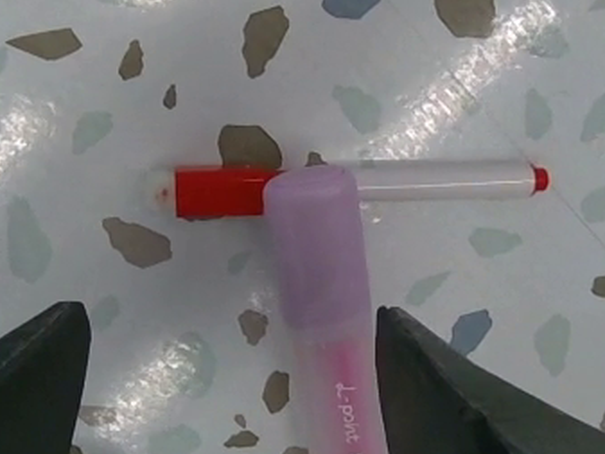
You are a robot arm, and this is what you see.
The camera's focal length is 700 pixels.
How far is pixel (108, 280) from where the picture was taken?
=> about 19.8 centimeters
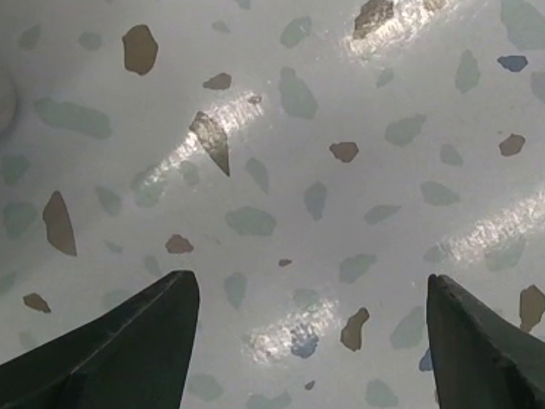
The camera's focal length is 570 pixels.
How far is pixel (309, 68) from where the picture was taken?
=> about 22.1 centimeters
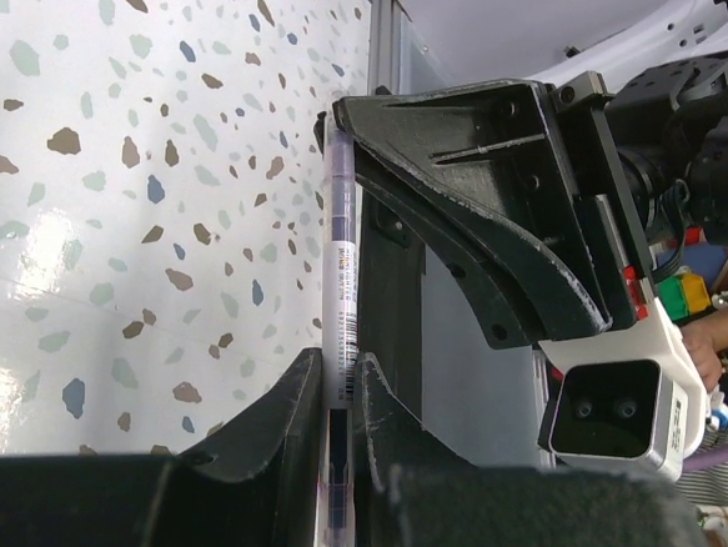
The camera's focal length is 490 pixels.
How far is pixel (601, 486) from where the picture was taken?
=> about 3.2 centimeters
